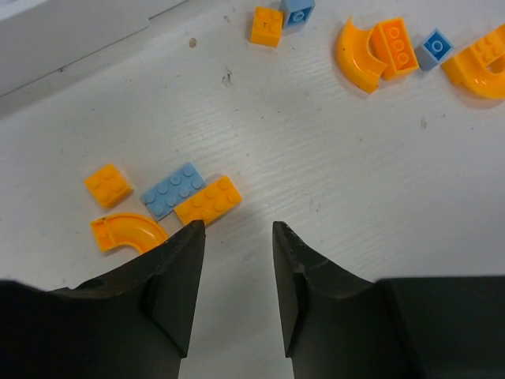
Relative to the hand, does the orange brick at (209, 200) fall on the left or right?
Left.

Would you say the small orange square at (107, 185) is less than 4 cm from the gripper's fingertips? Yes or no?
No.

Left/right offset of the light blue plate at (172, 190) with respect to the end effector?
Left 3.6 cm.

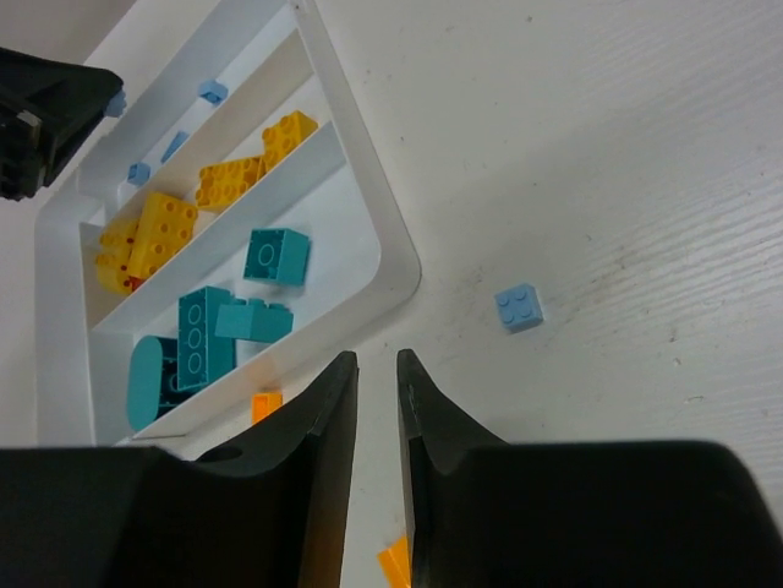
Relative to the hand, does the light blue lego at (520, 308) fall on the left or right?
Right.

